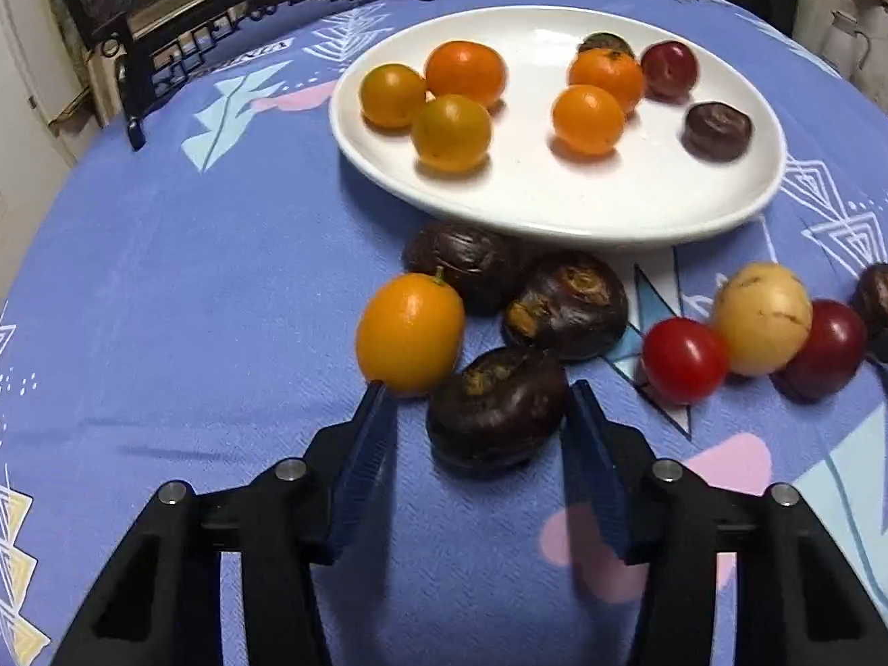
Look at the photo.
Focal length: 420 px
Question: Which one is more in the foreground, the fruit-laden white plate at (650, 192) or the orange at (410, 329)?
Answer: the orange

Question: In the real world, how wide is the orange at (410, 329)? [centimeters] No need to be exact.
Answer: 3 cm

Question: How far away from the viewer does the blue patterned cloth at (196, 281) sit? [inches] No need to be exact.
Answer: 7 in

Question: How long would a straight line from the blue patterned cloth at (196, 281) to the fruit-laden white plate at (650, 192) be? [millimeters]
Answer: 231 mm

